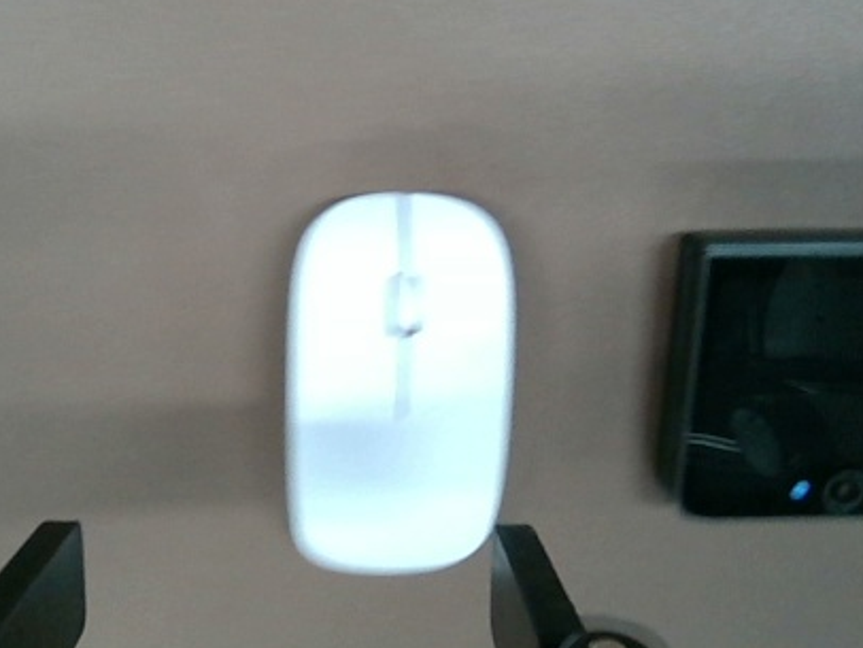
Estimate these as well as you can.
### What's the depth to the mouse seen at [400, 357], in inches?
8.3

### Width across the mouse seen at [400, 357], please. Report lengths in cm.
5.7

